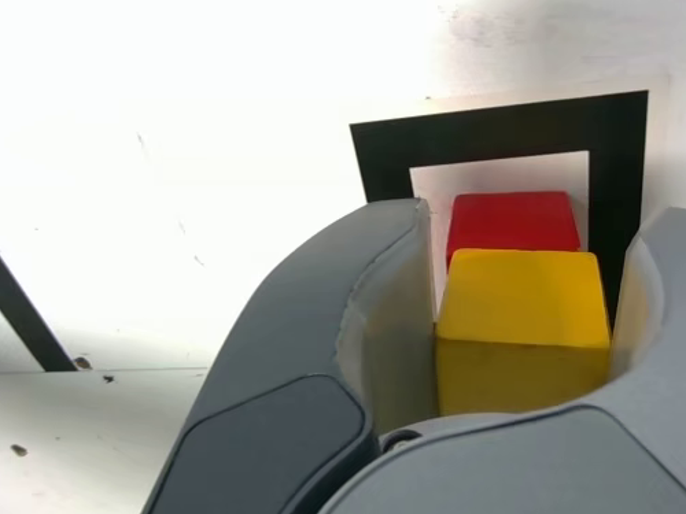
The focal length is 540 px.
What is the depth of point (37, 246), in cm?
22.8
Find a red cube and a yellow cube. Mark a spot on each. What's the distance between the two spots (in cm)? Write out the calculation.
Red cube: pixel (512, 222), depth ≈ 17.0 cm
Yellow cube: pixel (520, 325), depth ≈ 12.0 cm
Difference in the image plane ≈ 2.7 cm
Depth difference = 17.0 - 12.0 = 5.0 cm
Straight-line distance = √(difference in the image plane² + depth difference²) = √(2.7² + 5.0²) = 5.7 cm
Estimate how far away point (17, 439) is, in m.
0.308
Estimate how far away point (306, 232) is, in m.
0.208
